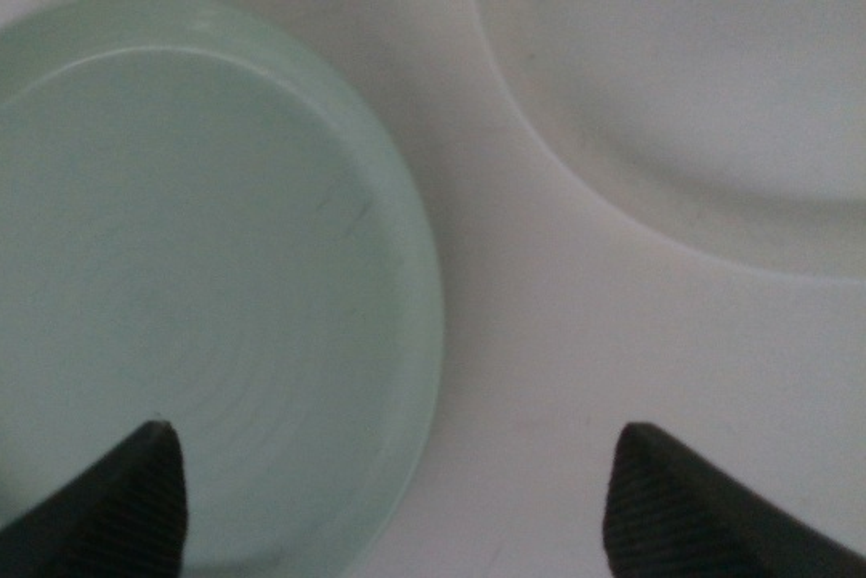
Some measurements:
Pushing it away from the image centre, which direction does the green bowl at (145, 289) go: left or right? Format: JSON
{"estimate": "left"}
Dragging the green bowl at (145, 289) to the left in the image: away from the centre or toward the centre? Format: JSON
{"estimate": "away from the centre"}
